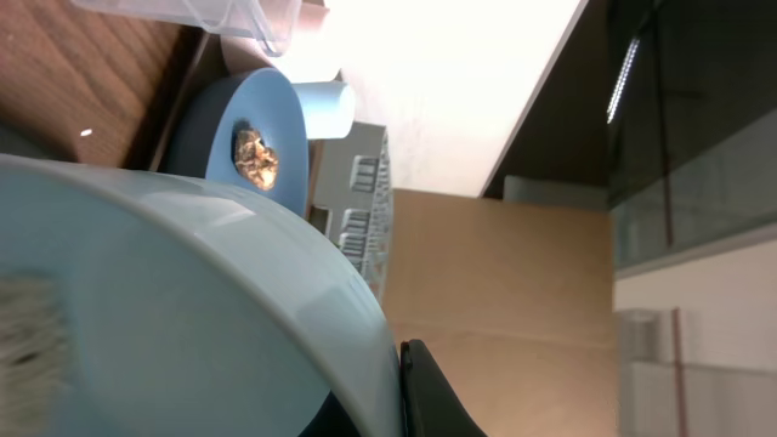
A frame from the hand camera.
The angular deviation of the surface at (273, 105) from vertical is 37 degrees.
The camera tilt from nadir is 85 degrees.
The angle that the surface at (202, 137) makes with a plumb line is 13 degrees.
